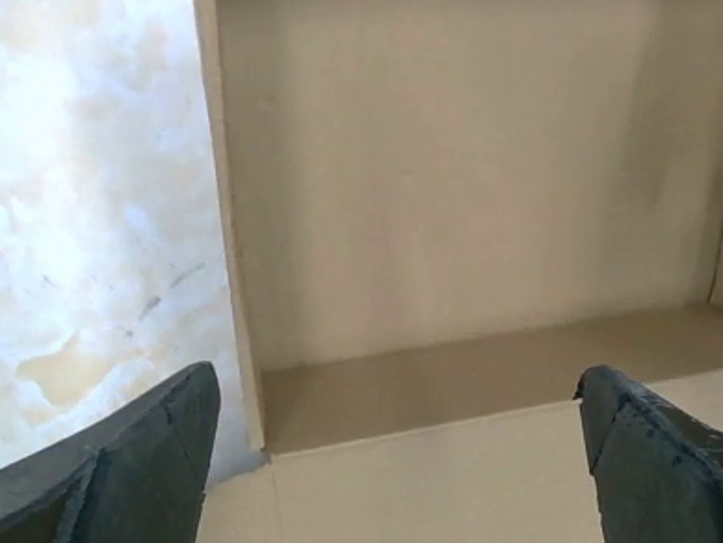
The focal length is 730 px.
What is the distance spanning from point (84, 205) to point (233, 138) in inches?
3.79

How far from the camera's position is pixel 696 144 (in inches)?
13.94

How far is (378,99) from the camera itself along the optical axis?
31.5 centimetres

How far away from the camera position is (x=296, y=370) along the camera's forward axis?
1.123ft

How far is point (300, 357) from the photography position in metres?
0.344

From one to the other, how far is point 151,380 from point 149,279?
0.048 metres

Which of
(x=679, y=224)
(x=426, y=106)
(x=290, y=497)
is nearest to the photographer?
(x=290, y=497)

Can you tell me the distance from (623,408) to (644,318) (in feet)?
0.891

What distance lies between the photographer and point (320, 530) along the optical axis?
0.961 feet

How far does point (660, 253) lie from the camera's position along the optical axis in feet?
1.213

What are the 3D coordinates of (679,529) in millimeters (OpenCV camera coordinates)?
(43, 35, 95)

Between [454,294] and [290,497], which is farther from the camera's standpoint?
[454,294]

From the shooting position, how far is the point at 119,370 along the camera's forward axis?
13.32 inches

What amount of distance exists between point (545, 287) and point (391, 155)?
0.107 m

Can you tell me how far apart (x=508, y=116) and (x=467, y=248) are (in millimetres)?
64

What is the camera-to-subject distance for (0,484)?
0.090 metres

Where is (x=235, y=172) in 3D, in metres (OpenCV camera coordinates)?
(-0.053, -0.042, 0.309)

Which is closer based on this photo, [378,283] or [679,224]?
[378,283]

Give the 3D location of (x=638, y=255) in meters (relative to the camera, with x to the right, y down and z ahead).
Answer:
(0.143, -0.008, 0.367)

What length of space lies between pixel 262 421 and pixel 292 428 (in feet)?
0.047

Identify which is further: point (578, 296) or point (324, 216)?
point (578, 296)

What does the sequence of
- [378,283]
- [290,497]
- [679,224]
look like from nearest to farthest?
[290,497]
[378,283]
[679,224]

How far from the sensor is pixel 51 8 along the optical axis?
0.375 m
